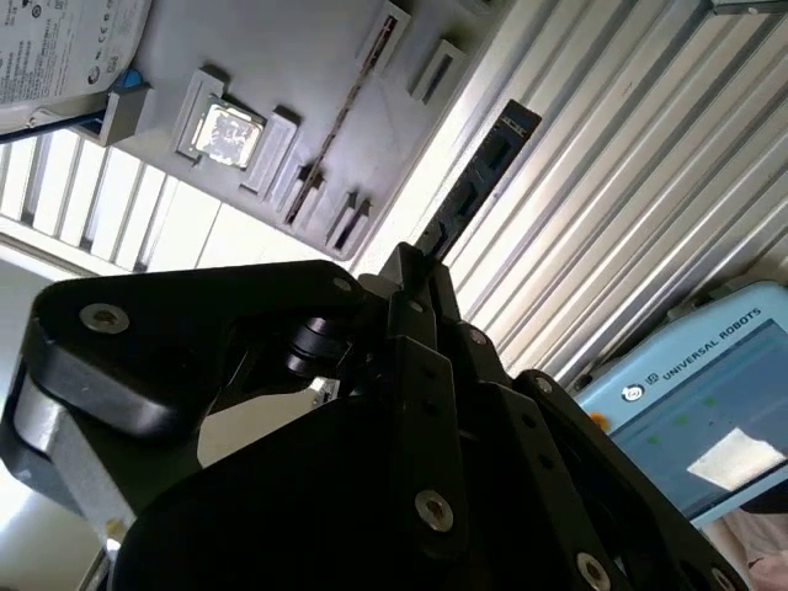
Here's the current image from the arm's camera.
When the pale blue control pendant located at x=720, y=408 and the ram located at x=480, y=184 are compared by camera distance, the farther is the pale blue control pendant.
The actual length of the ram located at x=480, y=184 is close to 5.0 cm.
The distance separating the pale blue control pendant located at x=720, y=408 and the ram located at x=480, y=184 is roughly 36.7 cm.
